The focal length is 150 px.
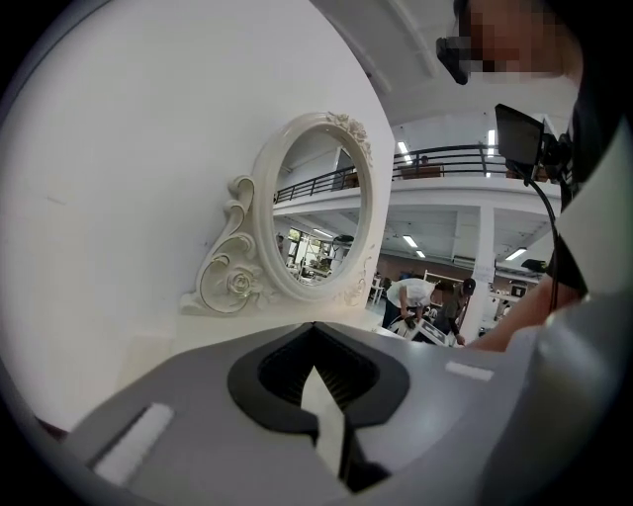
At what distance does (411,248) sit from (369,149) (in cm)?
503.3

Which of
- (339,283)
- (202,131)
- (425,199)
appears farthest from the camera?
(425,199)

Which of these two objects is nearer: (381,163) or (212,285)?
(212,285)

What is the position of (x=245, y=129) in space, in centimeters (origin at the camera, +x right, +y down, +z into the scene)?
(-17.0, -30.8, 29.8)

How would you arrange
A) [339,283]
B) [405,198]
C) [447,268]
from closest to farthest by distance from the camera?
1. [339,283]
2. [405,198]
3. [447,268]

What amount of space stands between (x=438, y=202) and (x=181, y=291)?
120.09 inches

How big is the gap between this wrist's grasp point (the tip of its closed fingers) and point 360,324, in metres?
0.496

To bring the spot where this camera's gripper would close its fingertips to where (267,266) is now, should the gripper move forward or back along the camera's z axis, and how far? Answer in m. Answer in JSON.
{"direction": "forward", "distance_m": 0.242}

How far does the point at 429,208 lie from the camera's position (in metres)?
2.256

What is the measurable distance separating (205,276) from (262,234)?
152mm

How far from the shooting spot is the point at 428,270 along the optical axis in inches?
176.76

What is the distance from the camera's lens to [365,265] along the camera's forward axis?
667 mm

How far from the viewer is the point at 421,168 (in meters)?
2.392

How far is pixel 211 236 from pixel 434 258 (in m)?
6.109

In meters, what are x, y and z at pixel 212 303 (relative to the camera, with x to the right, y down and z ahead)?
(-0.219, 0.115, 0.280)

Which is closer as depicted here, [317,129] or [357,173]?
[317,129]

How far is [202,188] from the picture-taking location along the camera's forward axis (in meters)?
0.270

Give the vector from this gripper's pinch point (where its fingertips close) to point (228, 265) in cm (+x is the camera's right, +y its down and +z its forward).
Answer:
(-19.1, -2.3, 19.1)

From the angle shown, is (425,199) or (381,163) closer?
(381,163)

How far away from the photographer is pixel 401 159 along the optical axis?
9.088ft

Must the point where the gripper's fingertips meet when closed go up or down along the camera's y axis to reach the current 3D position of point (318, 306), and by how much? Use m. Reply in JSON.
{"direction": "down", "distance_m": 0.144}

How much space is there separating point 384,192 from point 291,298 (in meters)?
0.770

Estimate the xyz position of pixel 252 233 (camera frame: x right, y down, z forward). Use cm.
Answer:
(-13.5, -3.9, 32.0)

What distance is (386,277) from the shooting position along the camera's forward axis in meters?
4.947

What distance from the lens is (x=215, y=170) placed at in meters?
0.280

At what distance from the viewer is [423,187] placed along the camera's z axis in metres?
2.112

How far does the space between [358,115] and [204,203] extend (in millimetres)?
782
